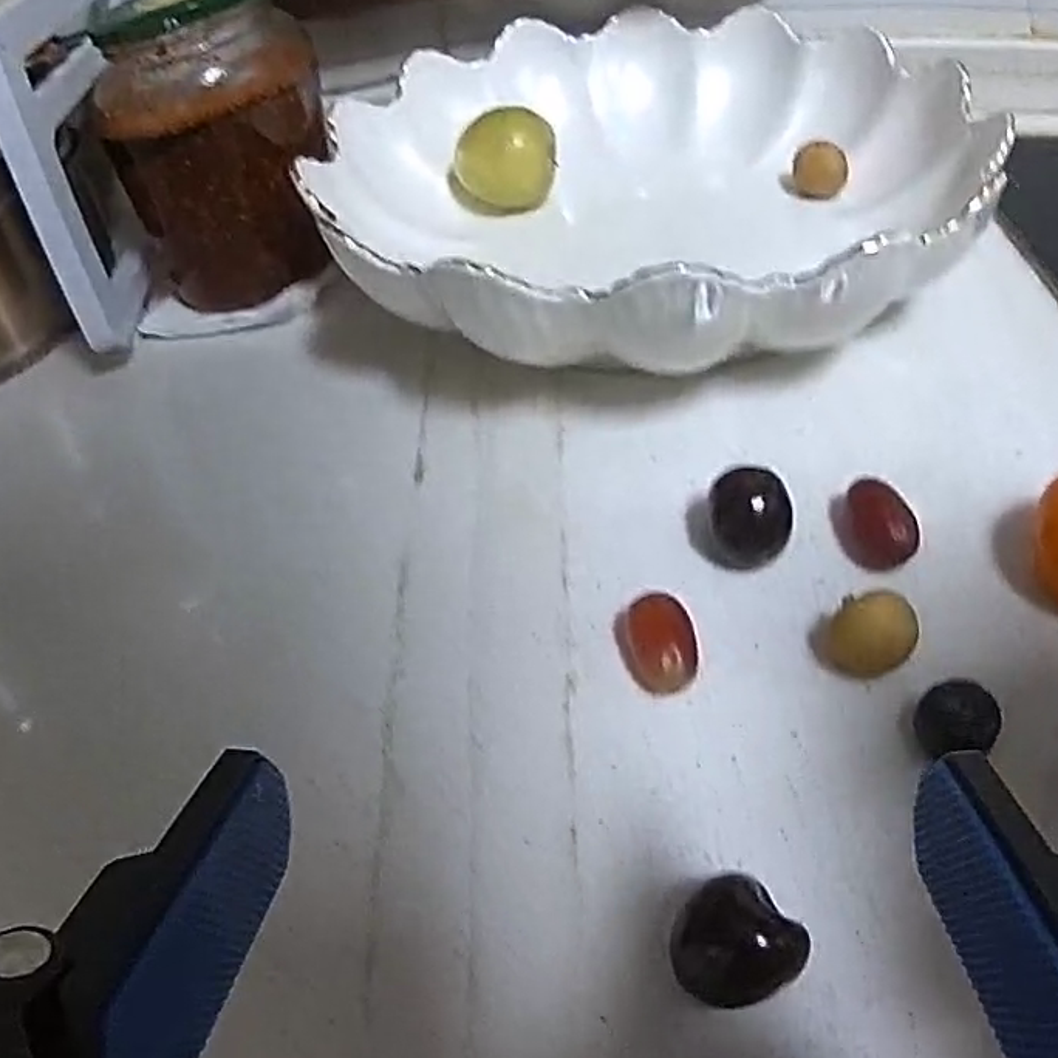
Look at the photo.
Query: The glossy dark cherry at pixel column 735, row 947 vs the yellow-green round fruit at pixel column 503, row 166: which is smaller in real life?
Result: The glossy dark cherry
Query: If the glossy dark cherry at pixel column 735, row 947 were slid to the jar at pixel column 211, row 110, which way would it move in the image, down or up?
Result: Up
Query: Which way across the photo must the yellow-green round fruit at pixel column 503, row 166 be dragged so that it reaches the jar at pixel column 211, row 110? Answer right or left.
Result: Left
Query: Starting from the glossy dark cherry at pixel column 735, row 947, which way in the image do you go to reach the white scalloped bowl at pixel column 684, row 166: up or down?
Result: Up
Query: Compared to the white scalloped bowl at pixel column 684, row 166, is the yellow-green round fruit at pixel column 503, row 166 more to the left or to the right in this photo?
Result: Left
